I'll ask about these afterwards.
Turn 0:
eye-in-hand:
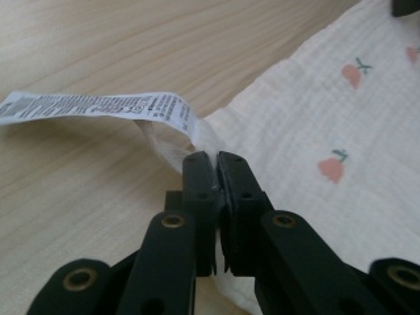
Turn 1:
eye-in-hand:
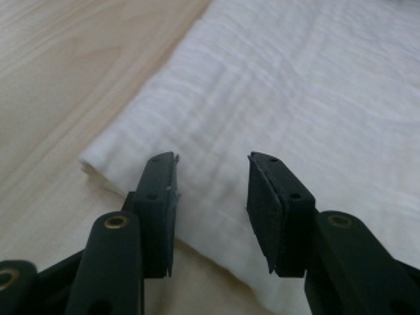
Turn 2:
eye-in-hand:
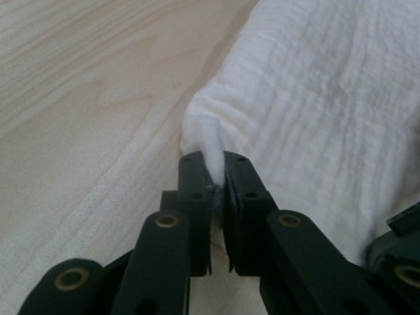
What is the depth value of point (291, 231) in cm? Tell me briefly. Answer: The depth is 6.8 cm.
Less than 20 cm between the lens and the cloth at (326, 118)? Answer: yes
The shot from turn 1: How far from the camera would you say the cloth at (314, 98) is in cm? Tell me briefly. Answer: That's 16.2 cm.
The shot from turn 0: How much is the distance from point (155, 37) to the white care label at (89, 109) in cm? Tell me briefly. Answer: Around 10.1 cm.
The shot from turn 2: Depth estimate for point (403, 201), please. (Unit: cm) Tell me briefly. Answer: About 13.7 cm from the camera.
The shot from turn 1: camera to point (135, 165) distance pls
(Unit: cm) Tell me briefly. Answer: It's about 10.5 cm away.
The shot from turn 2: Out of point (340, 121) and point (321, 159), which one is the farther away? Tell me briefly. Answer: Looks like point (340, 121).
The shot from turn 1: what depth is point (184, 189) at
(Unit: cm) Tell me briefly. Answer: Its depth is about 10.6 cm.
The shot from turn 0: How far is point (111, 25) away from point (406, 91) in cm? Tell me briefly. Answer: About 21.5 cm.
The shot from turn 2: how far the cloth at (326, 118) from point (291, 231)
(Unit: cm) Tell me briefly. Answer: It comes to 9.9 cm.
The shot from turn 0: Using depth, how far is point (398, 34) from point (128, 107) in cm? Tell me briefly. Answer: ~25.2 cm
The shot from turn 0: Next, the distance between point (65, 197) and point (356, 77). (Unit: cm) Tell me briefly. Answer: 20.5 cm or so.
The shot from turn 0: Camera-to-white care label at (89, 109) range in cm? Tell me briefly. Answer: 10.1 cm from the camera.
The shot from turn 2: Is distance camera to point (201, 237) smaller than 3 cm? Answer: no
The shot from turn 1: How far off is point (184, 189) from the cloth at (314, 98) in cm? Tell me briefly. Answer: approx 9.8 cm
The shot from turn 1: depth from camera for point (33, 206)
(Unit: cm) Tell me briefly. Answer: Point (33, 206) sits about 10.8 cm away.
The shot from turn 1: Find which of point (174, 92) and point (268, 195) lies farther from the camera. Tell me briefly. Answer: Point (174, 92) lies farther out.
